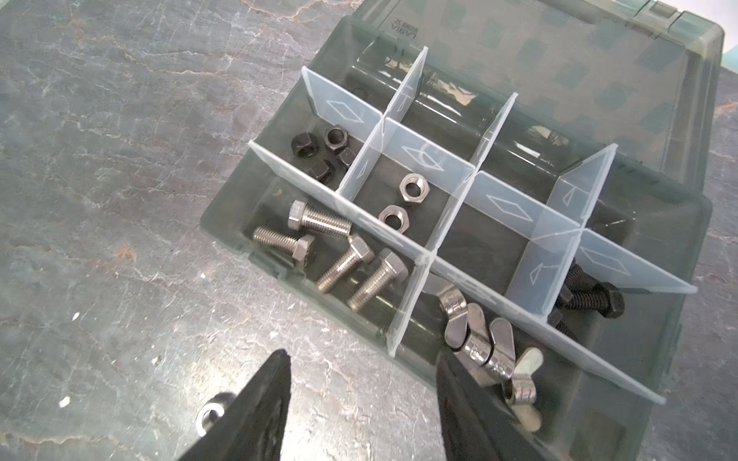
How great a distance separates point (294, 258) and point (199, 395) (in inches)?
4.96

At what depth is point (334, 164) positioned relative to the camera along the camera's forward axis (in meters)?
0.235

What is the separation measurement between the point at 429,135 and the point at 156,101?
0.270 metres

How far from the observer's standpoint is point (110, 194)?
0.779 feet

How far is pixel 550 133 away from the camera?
0.644ft

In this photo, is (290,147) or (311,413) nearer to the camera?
(311,413)

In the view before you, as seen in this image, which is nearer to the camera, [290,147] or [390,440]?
[390,440]

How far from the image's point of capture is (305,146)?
219mm

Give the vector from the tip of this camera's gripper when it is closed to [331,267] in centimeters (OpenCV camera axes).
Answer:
(-2.3, -1.6, 10.7)

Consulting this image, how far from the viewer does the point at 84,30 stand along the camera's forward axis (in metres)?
0.278

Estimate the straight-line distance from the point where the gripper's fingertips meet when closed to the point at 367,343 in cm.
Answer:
6.9

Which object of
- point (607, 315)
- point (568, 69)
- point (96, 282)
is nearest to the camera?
point (607, 315)

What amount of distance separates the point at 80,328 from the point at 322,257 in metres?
0.206

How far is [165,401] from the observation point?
0.655 feet

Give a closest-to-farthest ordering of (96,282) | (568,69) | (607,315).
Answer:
1. (607,315)
2. (96,282)
3. (568,69)

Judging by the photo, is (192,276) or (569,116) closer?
(192,276)

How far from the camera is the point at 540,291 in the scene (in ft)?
0.550

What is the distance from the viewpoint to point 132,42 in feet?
0.896

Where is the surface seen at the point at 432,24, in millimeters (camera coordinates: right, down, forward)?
(71, -188, 264)

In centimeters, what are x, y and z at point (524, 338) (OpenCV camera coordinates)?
(12.3, 8.4, 19.7)

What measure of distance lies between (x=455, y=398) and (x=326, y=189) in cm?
12.7

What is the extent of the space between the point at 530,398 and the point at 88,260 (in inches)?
14.41

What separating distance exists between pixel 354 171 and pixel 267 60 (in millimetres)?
174

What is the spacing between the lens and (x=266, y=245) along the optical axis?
0.207 metres

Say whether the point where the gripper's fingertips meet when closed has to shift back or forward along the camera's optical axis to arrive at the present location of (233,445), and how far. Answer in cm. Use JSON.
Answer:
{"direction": "back", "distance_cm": 3.6}

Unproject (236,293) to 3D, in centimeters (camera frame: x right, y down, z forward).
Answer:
(-10.6, 5.7, 21.6)

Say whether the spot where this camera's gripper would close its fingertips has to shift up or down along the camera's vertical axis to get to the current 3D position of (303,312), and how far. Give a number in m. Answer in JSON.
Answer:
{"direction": "down", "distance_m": 0.020}
